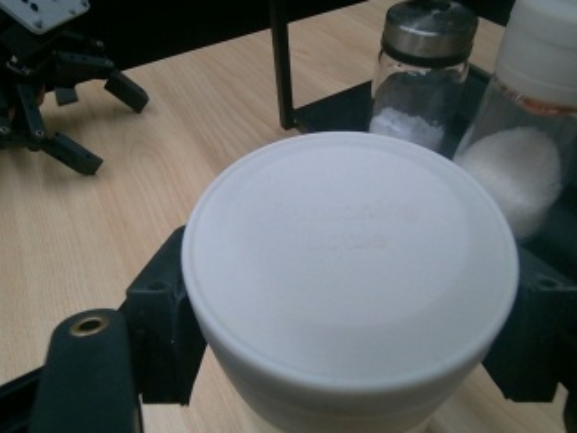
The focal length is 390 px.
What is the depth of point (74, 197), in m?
0.290
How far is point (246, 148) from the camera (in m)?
0.324
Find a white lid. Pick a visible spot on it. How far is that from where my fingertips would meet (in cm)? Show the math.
Where the fingertips would meet: at (324, 239), depth: about 11.2 cm
White lid: at (350, 249), depth: about 7.3 cm
Forward = object depth - fingertip depth = 7.3 - 11.2 = -3.9 cm
Right of the fingertips: about 0.2 cm
Down from the fingertips: about 0.0 cm
Straight-line distance = sqrt(forward^2 + right^2 + down^2) = sqrt((-3.9)^2 + 0.2^2 + 0.0^2) = 3.9 cm
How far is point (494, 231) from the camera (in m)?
0.075
